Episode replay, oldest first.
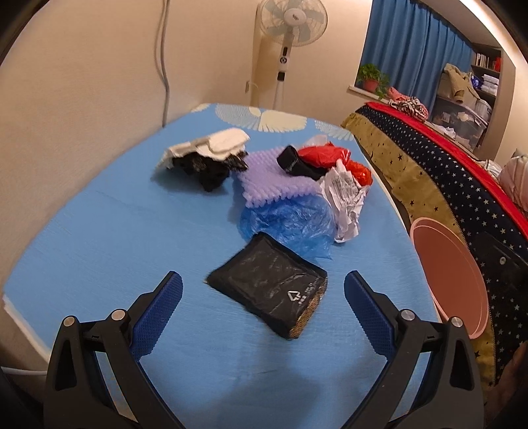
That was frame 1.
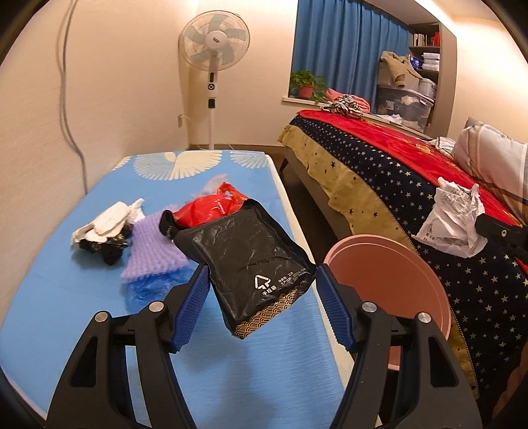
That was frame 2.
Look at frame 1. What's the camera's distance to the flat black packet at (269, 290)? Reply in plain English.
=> 0.153 meters or so.
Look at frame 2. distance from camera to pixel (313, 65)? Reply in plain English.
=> Maybe 1.775 meters.
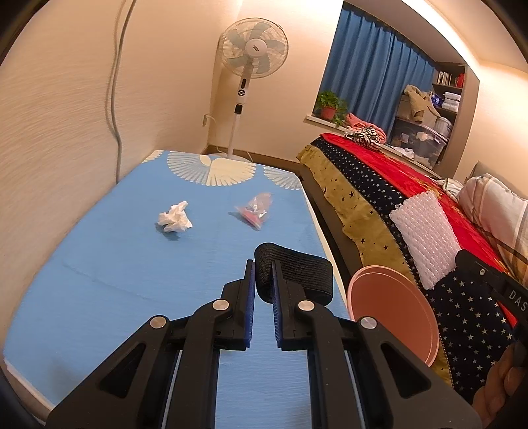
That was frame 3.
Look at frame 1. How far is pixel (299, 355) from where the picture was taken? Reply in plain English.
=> That's 0.121 meters.
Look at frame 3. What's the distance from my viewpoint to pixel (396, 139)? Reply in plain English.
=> It's about 2.080 meters away.
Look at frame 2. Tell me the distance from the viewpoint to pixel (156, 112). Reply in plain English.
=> 0.769 meters or so.
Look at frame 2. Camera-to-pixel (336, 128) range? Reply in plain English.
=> Looks like 0.660 meters.
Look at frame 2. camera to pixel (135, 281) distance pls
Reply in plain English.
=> About 0.185 meters.
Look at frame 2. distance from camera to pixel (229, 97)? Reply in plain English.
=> Its depth is about 1.350 meters.
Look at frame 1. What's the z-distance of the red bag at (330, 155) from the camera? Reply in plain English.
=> 0.252 meters from the camera.
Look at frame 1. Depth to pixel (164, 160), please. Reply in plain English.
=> Pixel (164, 160) sits about 0.231 meters away.
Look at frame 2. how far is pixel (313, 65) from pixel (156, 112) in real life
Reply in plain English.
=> I get 1.884 meters.
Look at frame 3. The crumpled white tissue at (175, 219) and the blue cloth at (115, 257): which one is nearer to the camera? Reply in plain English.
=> Going with the blue cloth.
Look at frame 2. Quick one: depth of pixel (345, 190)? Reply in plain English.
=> It's about 0.565 meters away.
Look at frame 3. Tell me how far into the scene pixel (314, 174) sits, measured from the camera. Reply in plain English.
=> About 1.078 meters from the camera.
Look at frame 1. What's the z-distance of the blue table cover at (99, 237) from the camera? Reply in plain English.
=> 0.161 meters.
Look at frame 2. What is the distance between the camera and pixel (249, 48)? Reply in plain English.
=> It's roughly 1.145 meters from the lens.
